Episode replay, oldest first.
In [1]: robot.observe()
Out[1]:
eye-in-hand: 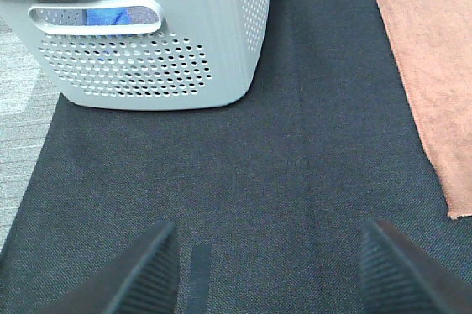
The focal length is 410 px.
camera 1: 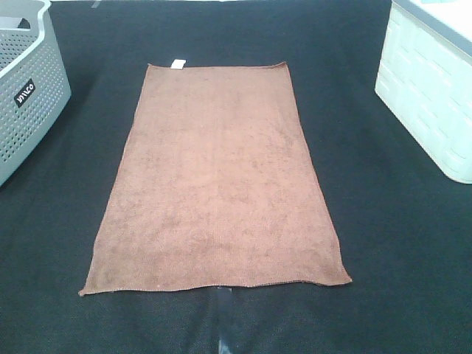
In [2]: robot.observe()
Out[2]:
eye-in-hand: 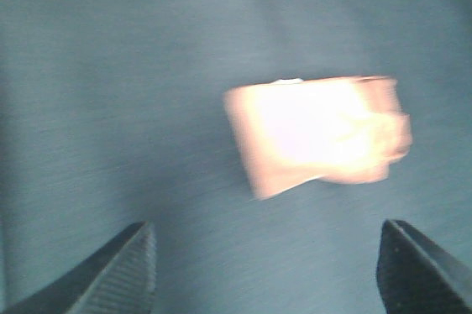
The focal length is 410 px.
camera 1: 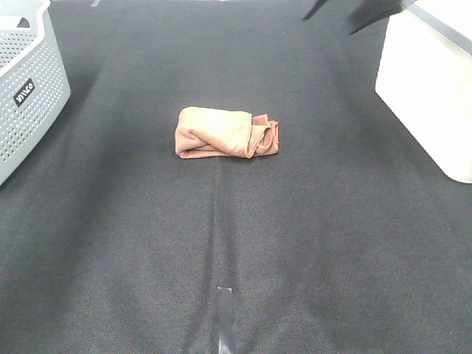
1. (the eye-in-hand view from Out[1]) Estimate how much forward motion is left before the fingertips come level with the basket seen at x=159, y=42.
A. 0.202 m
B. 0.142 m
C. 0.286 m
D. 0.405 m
C.
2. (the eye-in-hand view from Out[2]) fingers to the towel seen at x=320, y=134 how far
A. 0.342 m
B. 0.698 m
A.
